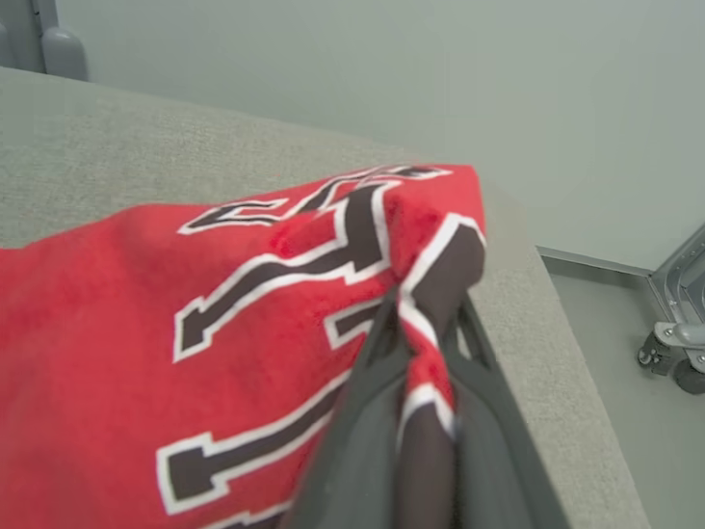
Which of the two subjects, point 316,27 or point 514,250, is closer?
point 514,250

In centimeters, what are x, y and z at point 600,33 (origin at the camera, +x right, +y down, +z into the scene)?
(29.8, -28.2, 53.3)

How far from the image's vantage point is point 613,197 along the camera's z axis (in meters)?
0.714

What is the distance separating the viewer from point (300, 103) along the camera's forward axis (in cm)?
61.3

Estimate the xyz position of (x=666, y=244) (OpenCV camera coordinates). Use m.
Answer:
(0.579, -0.039, 0.795)

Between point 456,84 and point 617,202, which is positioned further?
point 617,202

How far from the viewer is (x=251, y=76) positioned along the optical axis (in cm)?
59.0

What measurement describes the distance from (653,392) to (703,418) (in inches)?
3.66

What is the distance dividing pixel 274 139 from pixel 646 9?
0.492m

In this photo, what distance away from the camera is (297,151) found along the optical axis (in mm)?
319

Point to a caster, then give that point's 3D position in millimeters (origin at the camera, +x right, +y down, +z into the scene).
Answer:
[699, 367], at (563, 168, 685)

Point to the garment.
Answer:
[108,345]

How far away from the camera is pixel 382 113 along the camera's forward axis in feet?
2.032

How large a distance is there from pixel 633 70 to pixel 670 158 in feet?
0.590

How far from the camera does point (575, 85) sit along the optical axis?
582mm

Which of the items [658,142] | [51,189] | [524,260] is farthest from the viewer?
[658,142]

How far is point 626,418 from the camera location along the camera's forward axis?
0.659 meters

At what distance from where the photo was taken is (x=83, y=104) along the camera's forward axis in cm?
29.8

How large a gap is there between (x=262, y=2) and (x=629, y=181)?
576mm
